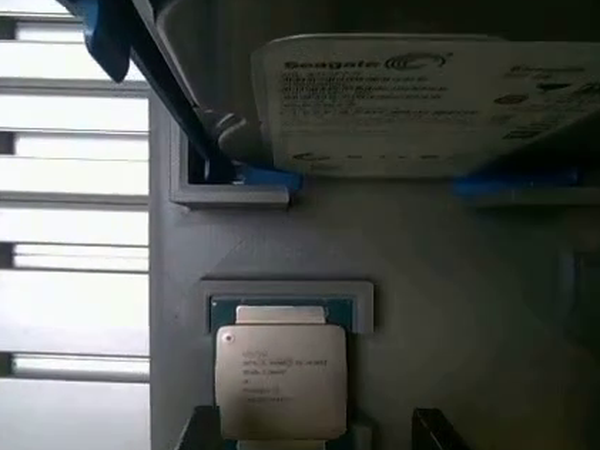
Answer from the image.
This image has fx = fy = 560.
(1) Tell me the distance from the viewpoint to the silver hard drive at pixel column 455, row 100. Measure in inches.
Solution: 3.8
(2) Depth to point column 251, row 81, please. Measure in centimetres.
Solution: 8.8
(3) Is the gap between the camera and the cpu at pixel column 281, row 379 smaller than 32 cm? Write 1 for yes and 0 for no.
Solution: 1
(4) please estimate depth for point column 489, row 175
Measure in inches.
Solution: 7.1
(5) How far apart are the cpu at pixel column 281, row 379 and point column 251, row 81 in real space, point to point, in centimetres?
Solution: 11.3
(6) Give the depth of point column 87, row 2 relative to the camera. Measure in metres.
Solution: 0.061
